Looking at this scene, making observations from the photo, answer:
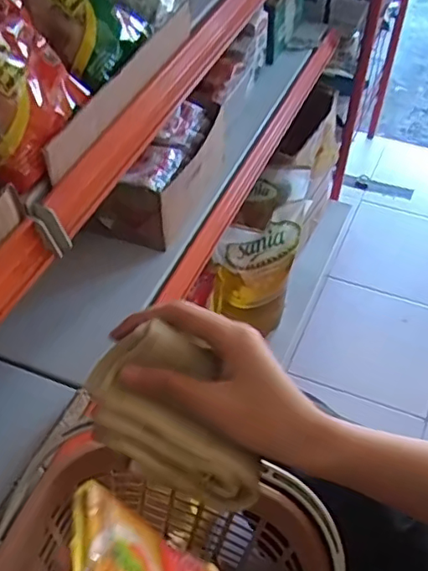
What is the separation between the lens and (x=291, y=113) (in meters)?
1.183

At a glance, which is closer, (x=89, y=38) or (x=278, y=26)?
(x=89, y=38)

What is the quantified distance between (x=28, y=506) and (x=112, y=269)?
12.56 inches

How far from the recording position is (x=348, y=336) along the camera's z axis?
141.2 cm

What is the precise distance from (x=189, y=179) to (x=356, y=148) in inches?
46.87

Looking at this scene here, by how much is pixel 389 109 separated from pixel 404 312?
112.7 centimetres

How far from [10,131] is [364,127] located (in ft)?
4.970

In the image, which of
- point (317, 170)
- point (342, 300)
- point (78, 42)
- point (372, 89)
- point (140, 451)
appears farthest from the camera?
point (372, 89)

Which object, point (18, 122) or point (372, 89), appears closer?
point (18, 122)

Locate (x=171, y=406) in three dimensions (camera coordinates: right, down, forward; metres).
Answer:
(-0.024, 0.070, 0.318)

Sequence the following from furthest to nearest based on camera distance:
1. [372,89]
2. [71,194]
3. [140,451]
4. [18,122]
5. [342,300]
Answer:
[372,89] → [342,300] → [71,194] → [18,122] → [140,451]

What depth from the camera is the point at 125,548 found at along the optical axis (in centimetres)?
24.7

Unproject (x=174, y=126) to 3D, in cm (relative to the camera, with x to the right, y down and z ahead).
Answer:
(-4.8, -19.4, 76.5)

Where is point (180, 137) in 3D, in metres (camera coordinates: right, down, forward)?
(-0.041, -0.181, 0.769)

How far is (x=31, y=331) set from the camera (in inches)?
26.35

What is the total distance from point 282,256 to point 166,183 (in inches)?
15.11

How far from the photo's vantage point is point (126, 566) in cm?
24.0

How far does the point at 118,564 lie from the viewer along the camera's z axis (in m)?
0.237

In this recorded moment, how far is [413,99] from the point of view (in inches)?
87.67

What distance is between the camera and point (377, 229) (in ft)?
5.091

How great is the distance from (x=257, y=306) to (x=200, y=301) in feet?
0.501

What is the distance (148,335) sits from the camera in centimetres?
32.1
